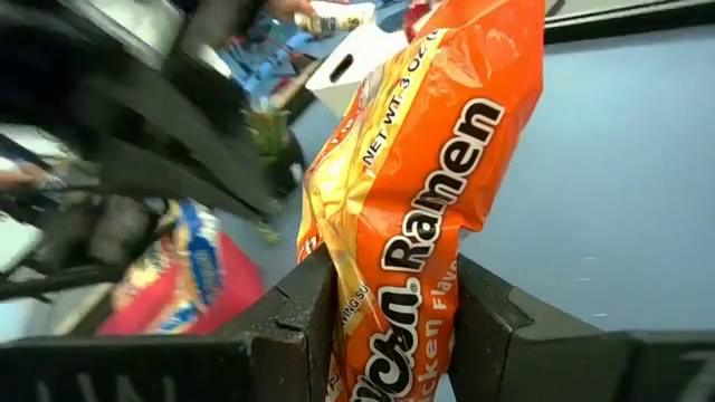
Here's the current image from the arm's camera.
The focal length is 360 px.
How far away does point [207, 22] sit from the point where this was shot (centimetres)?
17.8
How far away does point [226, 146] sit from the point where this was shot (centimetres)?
16.9
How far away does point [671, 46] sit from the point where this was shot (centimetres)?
28.9
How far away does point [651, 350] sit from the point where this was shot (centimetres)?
3.5
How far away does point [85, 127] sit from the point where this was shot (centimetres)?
17.0
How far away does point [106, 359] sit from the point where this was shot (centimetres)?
3.4
